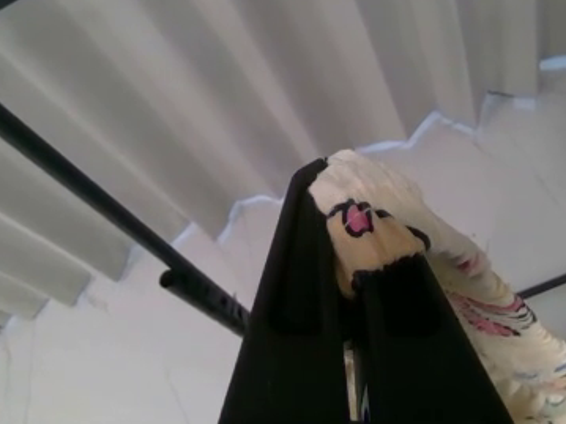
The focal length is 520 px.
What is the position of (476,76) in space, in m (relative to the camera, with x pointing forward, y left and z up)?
(1.330, -0.513, 0.358)

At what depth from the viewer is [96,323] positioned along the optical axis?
159.8cm

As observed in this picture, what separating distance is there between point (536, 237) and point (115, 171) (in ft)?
3.521

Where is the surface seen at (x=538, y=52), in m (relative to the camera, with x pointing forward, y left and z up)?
(1.273, -0.650, 0.405)

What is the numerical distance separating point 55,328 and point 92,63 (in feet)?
3.071

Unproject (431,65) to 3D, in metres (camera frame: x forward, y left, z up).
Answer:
(1.315, -0.387, 0.382)

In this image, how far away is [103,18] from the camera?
1.018 meters

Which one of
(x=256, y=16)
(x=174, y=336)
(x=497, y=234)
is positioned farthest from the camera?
(x=174, y=336)

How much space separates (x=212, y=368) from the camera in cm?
138.6

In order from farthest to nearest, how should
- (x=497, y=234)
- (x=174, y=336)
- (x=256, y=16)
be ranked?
1. (x=174, y=336)
2. (x=497, y=234)
3. (x=256, y=16)

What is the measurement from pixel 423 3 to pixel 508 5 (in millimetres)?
214

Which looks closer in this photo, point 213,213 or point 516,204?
point 516,204

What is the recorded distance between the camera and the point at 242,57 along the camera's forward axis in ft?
3.814

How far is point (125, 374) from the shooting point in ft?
4.839

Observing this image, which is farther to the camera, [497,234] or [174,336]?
[174,336]

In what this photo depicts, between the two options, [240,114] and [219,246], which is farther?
[219,246]

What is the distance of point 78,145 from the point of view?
125.9 centimetres

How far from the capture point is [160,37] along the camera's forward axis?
3.492ft

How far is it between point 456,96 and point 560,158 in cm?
30.8

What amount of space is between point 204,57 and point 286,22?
199 mm

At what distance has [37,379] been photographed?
1.580 metres

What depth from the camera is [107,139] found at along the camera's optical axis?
1236 millimetres

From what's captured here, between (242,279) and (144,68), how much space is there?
65.5 cm
